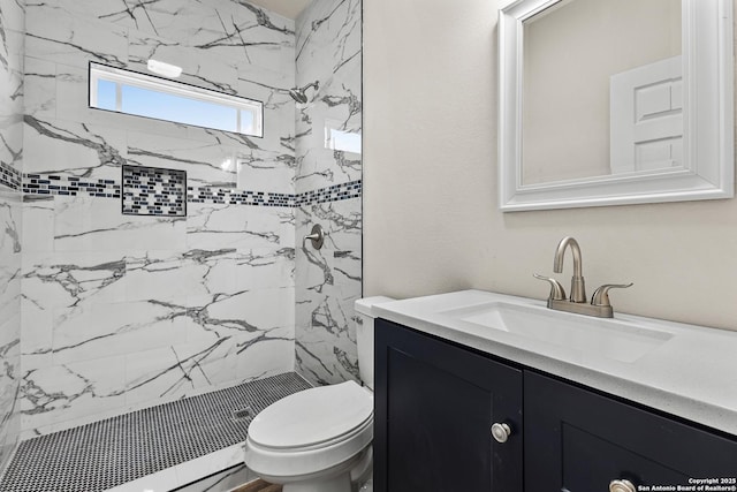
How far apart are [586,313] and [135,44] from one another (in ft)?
8.76

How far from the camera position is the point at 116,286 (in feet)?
6.66

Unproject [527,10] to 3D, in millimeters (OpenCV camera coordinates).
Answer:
(540, -796, 1174)

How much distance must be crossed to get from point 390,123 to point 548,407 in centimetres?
149

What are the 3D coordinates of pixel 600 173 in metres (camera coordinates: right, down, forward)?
(0.68, -0.21, 1.01)

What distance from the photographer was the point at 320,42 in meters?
2.35

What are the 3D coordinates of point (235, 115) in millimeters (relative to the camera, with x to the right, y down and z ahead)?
(-948, -927, 2469)

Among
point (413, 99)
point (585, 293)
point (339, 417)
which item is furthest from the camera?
point (413, 99)

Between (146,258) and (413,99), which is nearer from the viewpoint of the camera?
(413,99)

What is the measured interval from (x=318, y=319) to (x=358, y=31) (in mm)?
1803

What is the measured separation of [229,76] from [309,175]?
2.80ft

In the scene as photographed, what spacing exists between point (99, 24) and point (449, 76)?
79.2 inches

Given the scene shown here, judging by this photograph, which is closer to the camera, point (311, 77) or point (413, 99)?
point (413, 99)

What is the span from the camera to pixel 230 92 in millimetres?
2379

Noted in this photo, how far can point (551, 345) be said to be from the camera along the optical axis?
2.17 ft

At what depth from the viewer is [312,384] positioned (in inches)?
96.4

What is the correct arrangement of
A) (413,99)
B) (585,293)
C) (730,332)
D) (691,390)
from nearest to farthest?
(691,390), (730,332), (585,293), (413,99)

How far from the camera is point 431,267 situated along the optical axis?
60.9 inches

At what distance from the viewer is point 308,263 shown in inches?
98.0

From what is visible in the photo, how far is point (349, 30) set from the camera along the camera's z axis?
2064 mm

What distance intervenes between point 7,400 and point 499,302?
2.20 meters

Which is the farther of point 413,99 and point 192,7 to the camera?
point 192,7

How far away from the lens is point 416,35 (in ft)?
5.33
